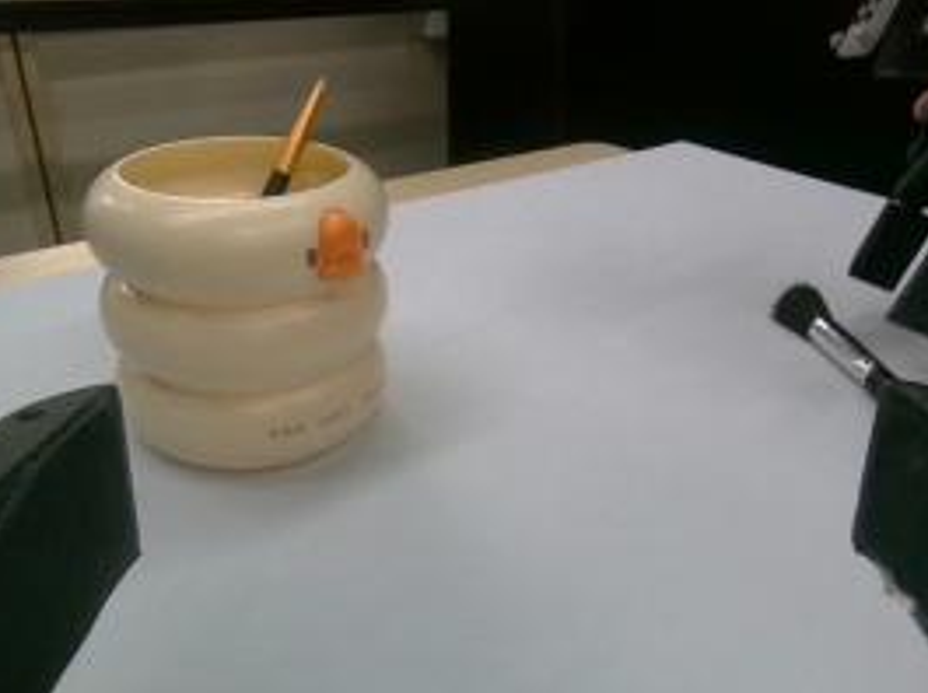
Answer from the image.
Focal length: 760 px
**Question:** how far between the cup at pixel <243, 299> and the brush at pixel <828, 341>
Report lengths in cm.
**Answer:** Roughly 27.6 cm.

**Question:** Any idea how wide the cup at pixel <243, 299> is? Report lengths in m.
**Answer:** Roughly 0.096 m.

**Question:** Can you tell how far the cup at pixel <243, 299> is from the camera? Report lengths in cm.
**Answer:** Roughly 23.4 cm.

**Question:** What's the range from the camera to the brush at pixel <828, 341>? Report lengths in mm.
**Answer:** Roughly 356 mm.

